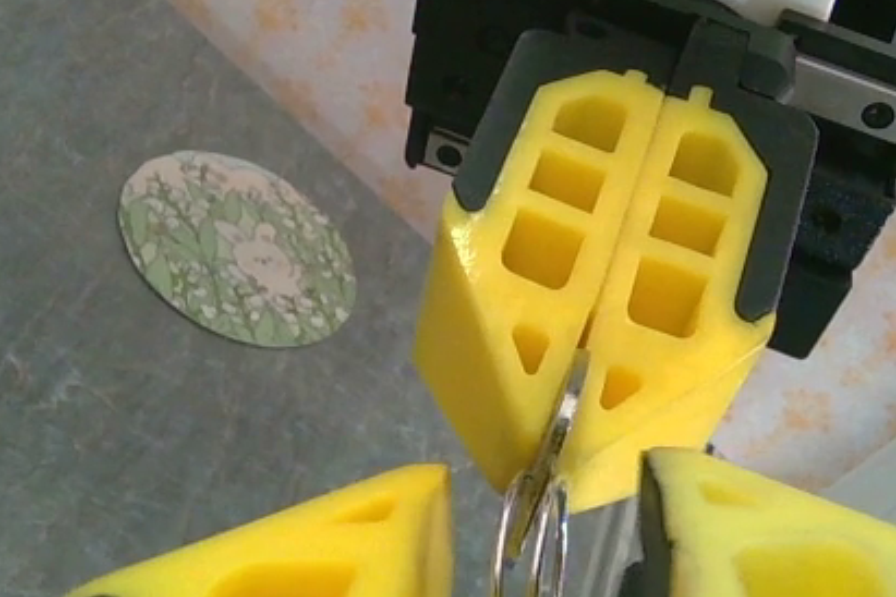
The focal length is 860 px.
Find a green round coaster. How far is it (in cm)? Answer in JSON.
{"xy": [234, 249], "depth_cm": 60.6}
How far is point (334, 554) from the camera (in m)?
0.071
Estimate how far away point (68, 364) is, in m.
0.464
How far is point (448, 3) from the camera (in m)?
0.164
